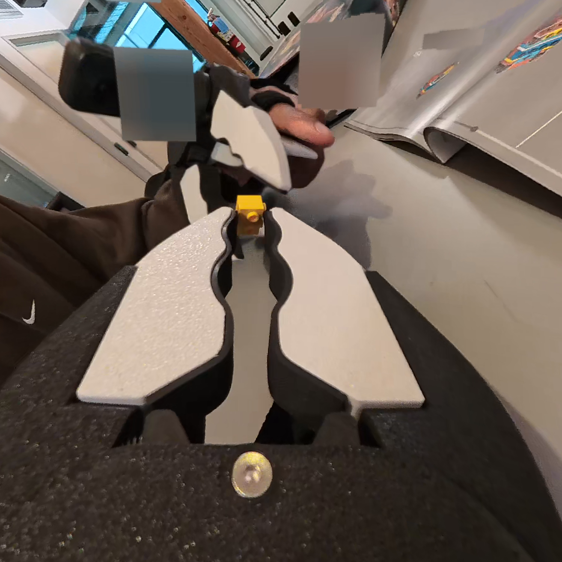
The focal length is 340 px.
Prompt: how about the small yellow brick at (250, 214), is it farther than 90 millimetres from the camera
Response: Yep

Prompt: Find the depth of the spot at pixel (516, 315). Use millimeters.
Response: 154

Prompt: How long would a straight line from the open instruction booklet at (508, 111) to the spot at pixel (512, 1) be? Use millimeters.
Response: 213

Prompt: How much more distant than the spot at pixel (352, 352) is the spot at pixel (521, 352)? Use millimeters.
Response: 68

